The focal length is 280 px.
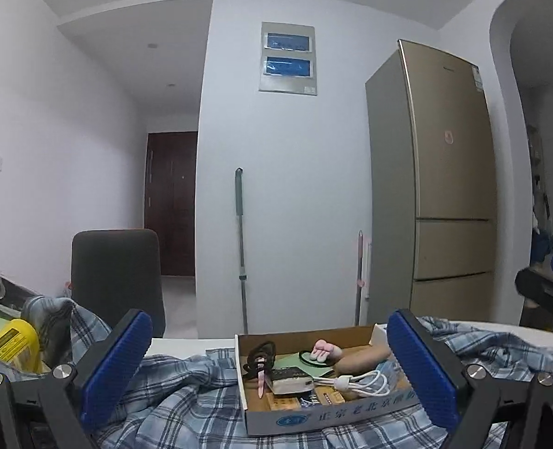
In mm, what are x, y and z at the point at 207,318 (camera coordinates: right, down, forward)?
(-372, 506, 1446)

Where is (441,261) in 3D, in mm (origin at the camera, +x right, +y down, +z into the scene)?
(697, 156, 1050)

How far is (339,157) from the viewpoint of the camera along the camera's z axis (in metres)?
1.505

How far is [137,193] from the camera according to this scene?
143.89 inches

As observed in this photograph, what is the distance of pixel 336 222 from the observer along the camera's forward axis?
151.3cm

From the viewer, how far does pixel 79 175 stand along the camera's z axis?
82.47 inches

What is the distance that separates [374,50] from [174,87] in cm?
243.7

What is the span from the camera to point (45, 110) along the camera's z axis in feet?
4.748

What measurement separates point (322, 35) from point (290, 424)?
187.7 centimetres

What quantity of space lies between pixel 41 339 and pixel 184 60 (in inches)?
111.43

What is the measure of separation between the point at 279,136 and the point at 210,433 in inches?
55.76

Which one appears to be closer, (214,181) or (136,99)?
(214,181)

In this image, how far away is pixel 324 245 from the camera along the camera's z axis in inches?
59.42

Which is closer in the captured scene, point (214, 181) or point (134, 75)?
point (214, 181)

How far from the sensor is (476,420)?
4.5cm

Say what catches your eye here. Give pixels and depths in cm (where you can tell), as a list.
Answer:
- blue plaid cloth (225, 448): 21.1 cm
- dark chair (116, 277): 91.2 cm
- yellow packet (12, 344)

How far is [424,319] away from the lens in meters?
0.542

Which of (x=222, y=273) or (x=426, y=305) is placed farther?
(x=222, y=273)
